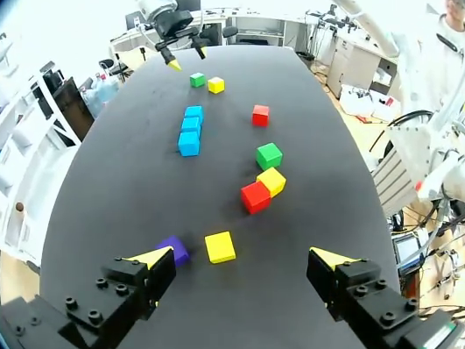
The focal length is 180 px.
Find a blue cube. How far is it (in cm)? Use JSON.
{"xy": [188, 143], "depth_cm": 29.5}
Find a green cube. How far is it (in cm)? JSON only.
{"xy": [268, 156], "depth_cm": 28.1}
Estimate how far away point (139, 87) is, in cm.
48.3
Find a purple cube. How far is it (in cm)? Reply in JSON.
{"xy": [180, 253], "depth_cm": 20.3}
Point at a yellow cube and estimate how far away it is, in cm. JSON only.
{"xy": [219, 244], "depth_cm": 21.1}
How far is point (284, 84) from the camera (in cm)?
46.4
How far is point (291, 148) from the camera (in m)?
0.329
